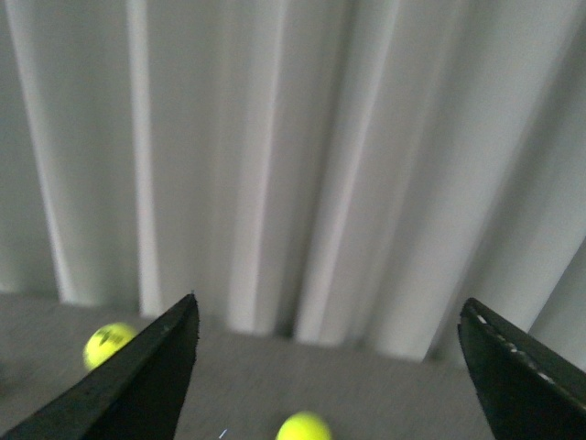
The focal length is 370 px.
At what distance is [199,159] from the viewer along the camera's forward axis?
1.701 feet

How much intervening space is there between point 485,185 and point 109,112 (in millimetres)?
528

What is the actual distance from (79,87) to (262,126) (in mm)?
245

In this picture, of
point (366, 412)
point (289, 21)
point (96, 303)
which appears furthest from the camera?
point (96, 303)

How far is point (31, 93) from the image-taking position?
18.02 inches

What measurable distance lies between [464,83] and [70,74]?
50.4cm

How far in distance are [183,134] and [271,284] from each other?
26.6 centimetres

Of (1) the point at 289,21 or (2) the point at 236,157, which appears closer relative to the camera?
(1) the point at 289,21

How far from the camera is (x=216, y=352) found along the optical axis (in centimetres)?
61.8

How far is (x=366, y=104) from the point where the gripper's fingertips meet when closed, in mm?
408

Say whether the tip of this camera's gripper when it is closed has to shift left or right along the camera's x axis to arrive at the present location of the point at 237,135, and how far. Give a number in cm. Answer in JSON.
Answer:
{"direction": "left", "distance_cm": 8.4}

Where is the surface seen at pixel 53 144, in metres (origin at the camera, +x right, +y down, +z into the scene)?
(-0.325, -0.109, 0.490)

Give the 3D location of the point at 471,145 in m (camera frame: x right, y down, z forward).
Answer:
(0.238, -0.106, 0.486)

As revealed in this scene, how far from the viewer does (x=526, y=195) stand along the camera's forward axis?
0.531m

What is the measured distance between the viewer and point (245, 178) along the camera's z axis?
1.713 ft

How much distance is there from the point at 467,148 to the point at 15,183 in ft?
2.202

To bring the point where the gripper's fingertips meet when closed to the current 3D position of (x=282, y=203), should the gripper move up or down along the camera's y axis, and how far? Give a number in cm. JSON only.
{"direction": "up", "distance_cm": 5.3}

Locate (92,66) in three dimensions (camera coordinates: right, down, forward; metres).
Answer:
(-0.261, -0.205, 0.468)

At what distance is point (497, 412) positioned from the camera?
0.084 m

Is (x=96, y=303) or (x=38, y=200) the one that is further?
(x=96, y=303)

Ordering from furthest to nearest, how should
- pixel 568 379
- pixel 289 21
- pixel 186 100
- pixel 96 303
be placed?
pixel 96 303
pixel 186 100
pixel 289 21
pixel 568 379

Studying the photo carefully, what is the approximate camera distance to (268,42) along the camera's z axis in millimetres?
434

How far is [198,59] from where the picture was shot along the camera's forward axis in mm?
456

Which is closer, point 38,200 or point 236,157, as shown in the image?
point 236,157

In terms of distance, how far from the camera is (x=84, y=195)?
1.789ft

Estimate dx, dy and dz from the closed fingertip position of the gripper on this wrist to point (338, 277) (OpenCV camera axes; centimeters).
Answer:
(6.2, 6.0, 46.8)

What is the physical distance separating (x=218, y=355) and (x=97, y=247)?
268 mm
